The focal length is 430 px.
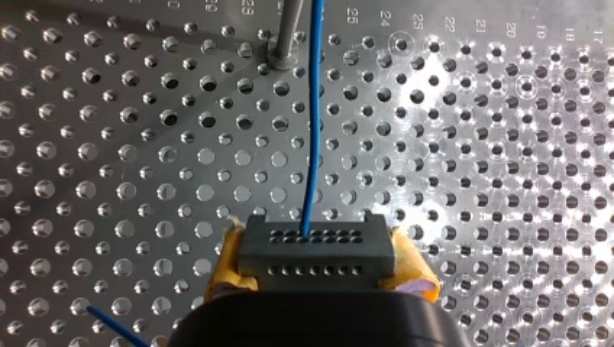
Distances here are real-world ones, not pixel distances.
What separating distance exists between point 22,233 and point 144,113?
8.6 centimetres

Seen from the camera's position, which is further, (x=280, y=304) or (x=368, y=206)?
(x=368, y=206)

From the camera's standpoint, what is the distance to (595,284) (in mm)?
270

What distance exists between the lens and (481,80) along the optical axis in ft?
0.87

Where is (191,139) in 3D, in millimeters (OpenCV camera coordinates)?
(-64, -25, 239)

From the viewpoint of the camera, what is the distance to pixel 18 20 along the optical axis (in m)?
0.23

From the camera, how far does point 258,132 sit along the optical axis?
24.2cm

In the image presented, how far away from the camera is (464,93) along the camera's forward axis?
0.861ft

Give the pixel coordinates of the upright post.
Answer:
(288, 22)

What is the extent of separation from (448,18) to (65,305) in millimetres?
267

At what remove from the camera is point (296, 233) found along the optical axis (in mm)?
124

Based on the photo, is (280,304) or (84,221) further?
(84,221)

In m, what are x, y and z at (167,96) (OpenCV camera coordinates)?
(-0.076, -0.048, 0.236)

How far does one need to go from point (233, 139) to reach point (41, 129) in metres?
0.10

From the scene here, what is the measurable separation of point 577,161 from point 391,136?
12.1 cm

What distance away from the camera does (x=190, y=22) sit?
0.787ft

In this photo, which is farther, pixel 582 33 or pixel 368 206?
pixel 582 33

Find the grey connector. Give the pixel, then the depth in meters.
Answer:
(316, 242), 0.122 meters

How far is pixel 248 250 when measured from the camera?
0.12 meters
